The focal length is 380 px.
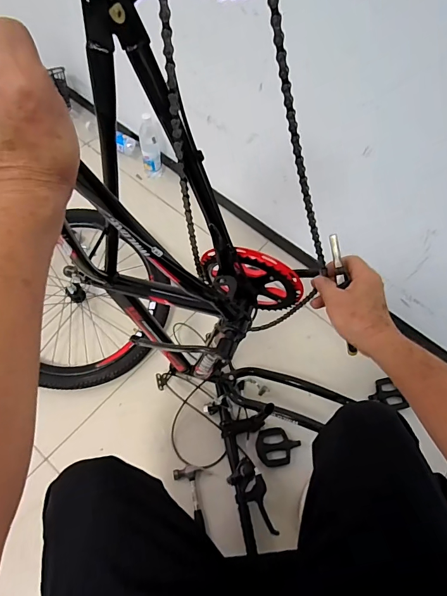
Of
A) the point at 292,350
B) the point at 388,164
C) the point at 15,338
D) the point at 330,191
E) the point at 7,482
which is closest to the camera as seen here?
the point at 7,482

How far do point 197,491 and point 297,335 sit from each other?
480 millimetres

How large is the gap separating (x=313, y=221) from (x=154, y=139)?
101.2 centimetres

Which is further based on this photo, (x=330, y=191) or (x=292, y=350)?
(x=292, y=350)

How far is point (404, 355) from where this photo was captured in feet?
1.32

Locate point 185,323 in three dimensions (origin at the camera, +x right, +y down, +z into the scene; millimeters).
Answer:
(-109, 77, 1096)

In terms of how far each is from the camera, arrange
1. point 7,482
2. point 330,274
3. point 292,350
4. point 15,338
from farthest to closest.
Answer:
point 292,350
point 330,274
point 15,338
point 7,482

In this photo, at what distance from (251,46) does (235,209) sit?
1.688 ft

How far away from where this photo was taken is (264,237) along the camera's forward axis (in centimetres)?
129.6

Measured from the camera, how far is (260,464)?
3.113 feet

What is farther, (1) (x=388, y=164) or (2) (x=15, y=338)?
(1) (x=388, y=164)

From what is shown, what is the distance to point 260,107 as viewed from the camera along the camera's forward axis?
97.0cm

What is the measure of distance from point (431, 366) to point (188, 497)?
717 millimetres

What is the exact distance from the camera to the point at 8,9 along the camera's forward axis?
1.76 metres

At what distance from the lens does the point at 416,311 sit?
42.86 inches

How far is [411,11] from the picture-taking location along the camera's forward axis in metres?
0.65

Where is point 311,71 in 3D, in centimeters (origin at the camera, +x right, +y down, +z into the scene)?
(18.5, -47.3, 79.4)

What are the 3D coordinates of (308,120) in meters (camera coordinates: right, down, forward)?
(0.194, -0.404, 0.866)

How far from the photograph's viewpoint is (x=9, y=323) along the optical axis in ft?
0.61

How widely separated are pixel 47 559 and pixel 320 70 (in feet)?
3.10

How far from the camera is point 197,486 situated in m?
0.92

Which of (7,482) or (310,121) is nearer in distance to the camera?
(7,482)

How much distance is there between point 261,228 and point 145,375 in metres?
0.62
